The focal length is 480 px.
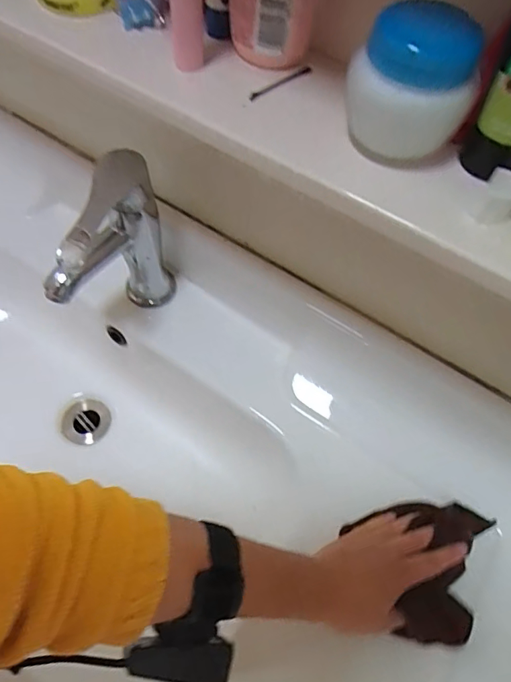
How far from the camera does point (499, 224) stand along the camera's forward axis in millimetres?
236

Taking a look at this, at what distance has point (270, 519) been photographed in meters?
0.517

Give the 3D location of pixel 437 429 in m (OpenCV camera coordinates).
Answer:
(0.186, 0.091, 0.488)

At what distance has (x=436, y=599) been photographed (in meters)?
0.414

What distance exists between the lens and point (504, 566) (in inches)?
16.52

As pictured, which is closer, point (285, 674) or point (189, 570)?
point (189, 570)

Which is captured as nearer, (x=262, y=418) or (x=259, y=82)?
(x=259, y=82)

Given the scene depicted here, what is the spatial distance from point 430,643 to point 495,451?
18.2 centimetres

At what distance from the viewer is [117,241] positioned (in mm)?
474

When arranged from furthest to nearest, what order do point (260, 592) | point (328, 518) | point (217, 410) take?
point (217, 410) → point (328, 518) → point (260, 592)

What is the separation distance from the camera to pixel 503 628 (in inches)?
15.19

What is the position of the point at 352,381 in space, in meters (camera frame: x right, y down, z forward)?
(0.106, 0.044, 0.520)

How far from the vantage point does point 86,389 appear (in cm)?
65.2

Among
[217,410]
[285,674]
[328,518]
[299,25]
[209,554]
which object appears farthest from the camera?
[217,410]

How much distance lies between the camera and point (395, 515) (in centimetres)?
45.0

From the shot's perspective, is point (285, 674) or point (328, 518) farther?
point (328, 518)

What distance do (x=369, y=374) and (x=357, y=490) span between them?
12.4 centimetres

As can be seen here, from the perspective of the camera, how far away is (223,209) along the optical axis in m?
0.520

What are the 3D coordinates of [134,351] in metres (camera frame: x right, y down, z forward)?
(-0.153, 0.014, 0.599)

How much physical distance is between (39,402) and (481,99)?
2.102 ft

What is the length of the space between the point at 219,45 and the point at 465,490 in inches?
17.24

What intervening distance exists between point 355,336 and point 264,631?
0.960ft

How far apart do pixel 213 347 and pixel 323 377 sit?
135mm
